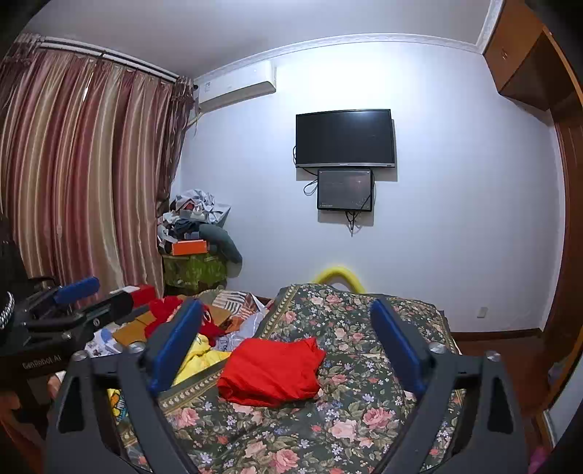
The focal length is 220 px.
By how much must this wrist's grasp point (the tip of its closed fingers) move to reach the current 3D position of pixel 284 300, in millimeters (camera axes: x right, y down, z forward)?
(0, 196, 737)

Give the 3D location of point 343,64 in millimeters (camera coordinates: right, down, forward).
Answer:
(503, -1500, 1415)

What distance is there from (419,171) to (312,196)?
84.4 cm

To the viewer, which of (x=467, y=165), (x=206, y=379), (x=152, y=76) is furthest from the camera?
(x=152, y=76)

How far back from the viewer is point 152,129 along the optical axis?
173.0 centimetres

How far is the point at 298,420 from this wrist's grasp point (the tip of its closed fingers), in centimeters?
39.8

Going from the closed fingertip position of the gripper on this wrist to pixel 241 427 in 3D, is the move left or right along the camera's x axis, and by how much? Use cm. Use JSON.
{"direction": "left", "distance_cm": 9.2}

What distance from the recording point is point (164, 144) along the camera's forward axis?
1910 millimetres

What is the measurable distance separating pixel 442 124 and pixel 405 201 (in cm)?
70.5

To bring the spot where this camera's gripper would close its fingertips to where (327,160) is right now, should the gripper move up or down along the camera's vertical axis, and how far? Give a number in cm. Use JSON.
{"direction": "up", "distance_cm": 62.6}

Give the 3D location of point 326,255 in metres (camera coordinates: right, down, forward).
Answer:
(0.322, 0.104, 1.704)

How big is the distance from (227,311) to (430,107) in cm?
196.8

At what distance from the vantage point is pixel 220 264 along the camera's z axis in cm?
195.7

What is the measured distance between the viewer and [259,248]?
193.2 centimetres

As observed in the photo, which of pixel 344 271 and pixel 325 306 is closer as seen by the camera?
pixel 325 306

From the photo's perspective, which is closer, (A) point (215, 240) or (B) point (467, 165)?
(B) point (467, 165)

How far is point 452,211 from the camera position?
49.88 inches

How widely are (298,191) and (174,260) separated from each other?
3.822ft

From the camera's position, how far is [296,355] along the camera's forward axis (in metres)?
0.551

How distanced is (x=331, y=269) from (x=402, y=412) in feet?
4.441

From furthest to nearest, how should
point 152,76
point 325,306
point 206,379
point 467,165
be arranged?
point 152,76 → point 467,165 → point 325,306 → point 206,379

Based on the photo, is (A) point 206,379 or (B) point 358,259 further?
(B) point 358,259

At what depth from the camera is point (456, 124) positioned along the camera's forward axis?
3.736 feet

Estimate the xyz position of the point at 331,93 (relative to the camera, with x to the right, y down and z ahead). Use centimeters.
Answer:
(37.9, -120.8, 150.8)

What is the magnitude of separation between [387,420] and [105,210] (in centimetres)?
206.0

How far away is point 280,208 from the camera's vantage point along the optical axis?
1.815 metres

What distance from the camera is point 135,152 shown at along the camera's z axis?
1.588m
